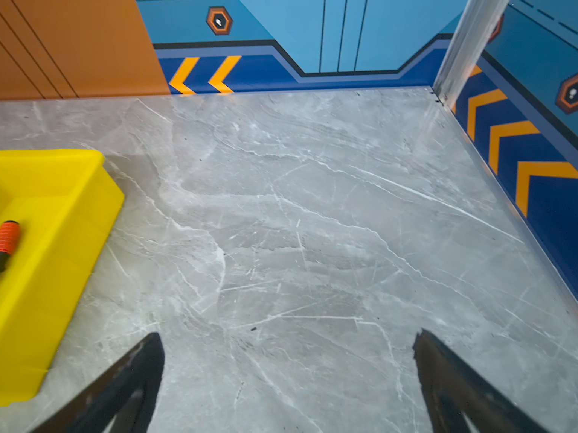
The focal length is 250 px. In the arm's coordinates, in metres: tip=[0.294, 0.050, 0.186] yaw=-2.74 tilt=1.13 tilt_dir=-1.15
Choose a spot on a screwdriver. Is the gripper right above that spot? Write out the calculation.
Screwdriver: pixel (9, 231)
Spot straight below the gripper: (294, 385)
Offset right in the picture ≈ -0.349 m
Offset up in the picture ≈ 0.149 m
Picture right, in the arm's axes = (cos(yaw), sin(yaw)) = (cos(-2.74), sin(-2.74)) = (-0.920, -0.391)
Picture up, in the arm's axes = (-sin(yaw), cos(yaw)) = (0.391, -0.920)
Move = offset right × picture right + offset up × picture up = -0.349 × (-0.920, -0.391) + 0.149 × (0.391, -0.920) = (0.379, -0.001) m
Goal = tip + move = (0.294, 0.050) + (0.379, -0.001) = (0.673, 0.049) m
Length of the move = √(0.379² + (-0.001)²) = 0.379 m
Lined up (within 0.02 m)? 0.379 ≥ 0.02, so no
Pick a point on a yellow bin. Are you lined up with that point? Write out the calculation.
Yellow bin: pixel (54, 190)
Spot straight below the gripper: (294, 385)
Offset right in the picture ≈ -0.330 m
Offset up in the picture ≈ 0.213 m
Picture right, in the arm's axes = (cos(yaw), sin(yaw)) = (cos(-2.74), sin(-2.74)) = (-0.920, -0.391)
Picture up, in the arm's axes = (-sin(yaw), cos(yaw)) = (0.391, -0.920)
Move = offset right × picture right + offset up × picture up = -0.330 × (-0.920, -0.391) + 0.213 × (0.391, -0.920) = (0.387, -0.067) m
Goal = tip + move = (0.294, 0.050) + (0.387, -0.067) = (0.681, -0.017) m
Length of the move = √(0.387² + (-0.067)²) = 0.393 m
Lined up (within 0.02 m)? 0.393 ≥ 0.02, so no
